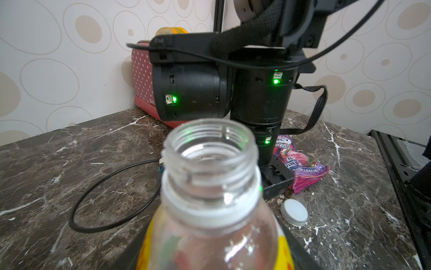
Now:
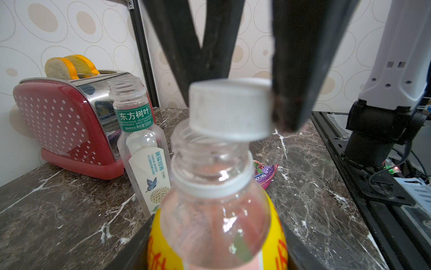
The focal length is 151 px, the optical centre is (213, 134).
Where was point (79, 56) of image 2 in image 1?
[182, 29]
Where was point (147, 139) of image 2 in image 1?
hidden
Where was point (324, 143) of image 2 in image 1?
[386, 165]
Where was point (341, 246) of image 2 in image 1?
[382, 251]
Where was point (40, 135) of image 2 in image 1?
[140, 84]
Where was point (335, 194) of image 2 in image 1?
[387, 212]
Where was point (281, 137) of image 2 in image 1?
[337, 146]
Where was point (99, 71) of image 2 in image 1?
hidden
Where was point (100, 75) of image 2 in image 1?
hidden
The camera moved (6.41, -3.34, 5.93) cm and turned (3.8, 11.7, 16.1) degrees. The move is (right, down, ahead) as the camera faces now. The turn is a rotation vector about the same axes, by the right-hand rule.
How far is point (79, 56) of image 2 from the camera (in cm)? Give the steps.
In image 1: (182, 29)
Lens distortion: small, but non-square pixels can throw off triangulation
Estimated depth ≈ 33.4 cm
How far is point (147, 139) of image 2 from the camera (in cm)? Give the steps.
In image 1: hidden, so can't triangulate
Estimated depth ≈ 19.7 cm
